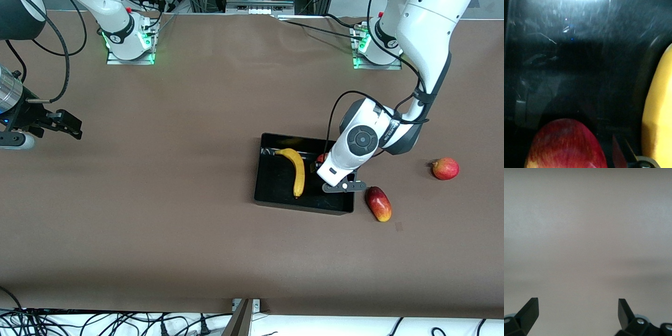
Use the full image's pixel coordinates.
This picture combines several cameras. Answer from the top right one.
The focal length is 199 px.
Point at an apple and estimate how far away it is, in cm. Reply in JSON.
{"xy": [567, 154], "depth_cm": 15.0}
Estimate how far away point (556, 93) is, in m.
0.203
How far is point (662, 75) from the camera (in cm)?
17.0
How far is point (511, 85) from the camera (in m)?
0.201
